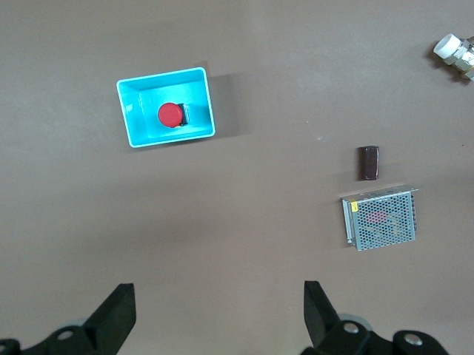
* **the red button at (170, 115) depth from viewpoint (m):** 0.450
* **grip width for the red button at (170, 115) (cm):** 3.9
